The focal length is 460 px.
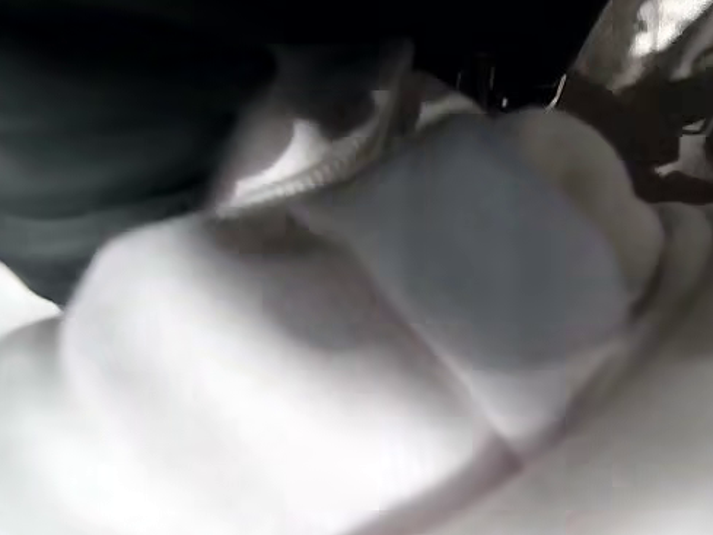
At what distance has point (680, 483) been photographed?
2.00 inches

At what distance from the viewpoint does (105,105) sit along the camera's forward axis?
6.1 cm

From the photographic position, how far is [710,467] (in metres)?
0.05

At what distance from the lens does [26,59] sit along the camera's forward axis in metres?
0.06

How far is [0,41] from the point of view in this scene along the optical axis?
5.2 centimetres

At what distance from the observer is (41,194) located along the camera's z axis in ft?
0.21

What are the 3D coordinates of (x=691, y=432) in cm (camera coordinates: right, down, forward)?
(4.0, 2.0, 5.3)

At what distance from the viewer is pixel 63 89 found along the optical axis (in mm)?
58

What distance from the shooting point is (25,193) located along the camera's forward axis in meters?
0.07

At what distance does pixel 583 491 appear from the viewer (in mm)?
52

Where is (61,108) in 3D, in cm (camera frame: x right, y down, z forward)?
(-3.6, -1.9, 6.0)
